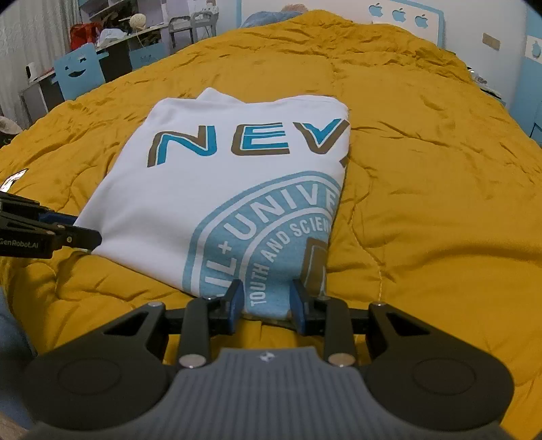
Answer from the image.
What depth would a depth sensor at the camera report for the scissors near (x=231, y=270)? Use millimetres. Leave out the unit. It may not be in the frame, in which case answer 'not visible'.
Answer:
not visible
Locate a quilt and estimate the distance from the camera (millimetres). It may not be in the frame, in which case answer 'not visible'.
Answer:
(x=423, y=203), 202 mm
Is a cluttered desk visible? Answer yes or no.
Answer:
yes
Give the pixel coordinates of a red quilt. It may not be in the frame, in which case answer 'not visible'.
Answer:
not visible
